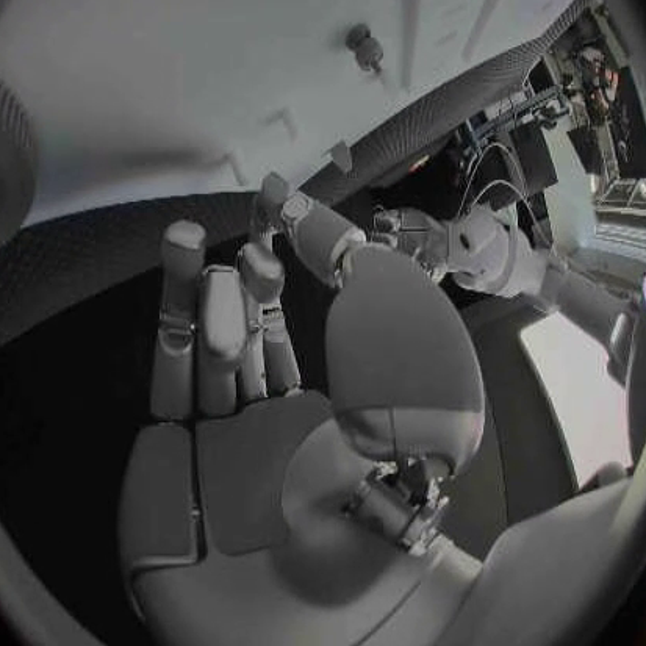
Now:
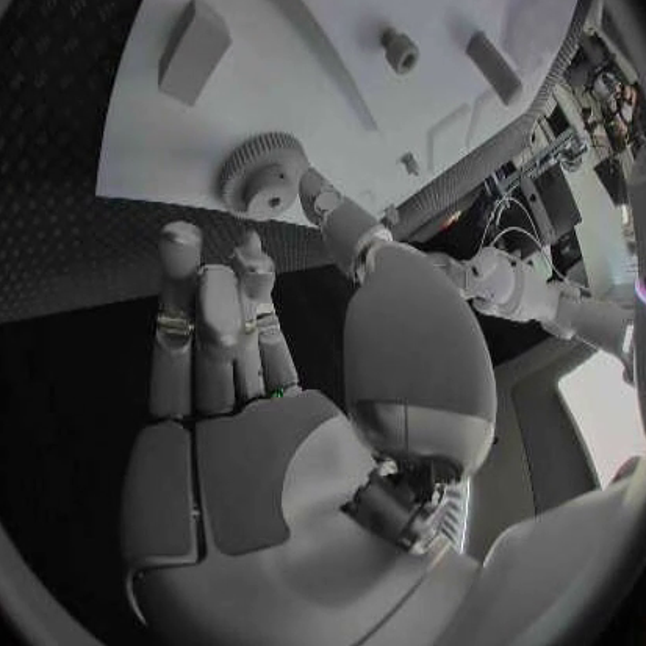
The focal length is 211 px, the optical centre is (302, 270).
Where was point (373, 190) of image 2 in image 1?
[292, 111]
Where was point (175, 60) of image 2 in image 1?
moved
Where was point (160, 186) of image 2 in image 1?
moved
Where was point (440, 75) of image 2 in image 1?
out of view
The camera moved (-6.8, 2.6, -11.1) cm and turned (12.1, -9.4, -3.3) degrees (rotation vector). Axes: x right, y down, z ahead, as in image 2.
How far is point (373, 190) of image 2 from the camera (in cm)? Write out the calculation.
Match in image 1: (292, 111)
Lens distortion: too large to triangulate
Depth by eye ≈ 23.9 cm
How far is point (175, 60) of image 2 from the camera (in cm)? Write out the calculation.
Match in image 1: it moved, so can't triangulate
Depth by eye ≈ 3.7 cm
